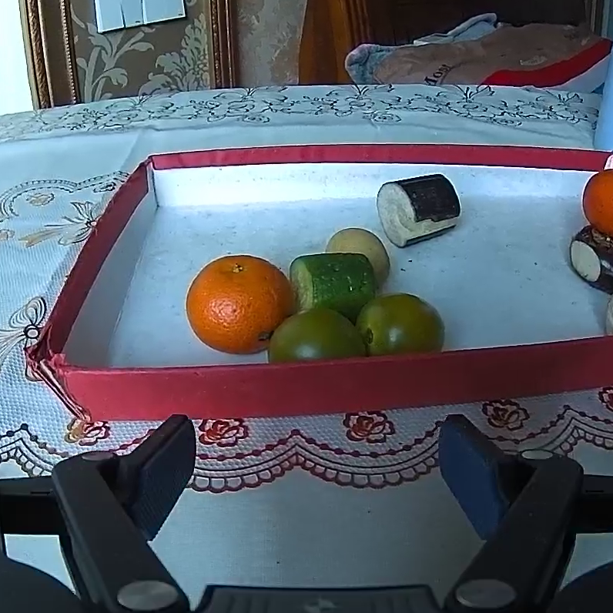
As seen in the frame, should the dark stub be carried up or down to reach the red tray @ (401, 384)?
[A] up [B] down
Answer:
[B] down
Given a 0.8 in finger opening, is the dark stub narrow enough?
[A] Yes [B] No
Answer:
[B] No
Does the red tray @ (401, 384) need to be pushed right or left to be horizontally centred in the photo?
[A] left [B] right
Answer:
[A] left
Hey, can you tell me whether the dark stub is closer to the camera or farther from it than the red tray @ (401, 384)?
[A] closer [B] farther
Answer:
[B] farther
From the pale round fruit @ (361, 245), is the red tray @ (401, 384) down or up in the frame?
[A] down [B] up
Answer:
[A] down
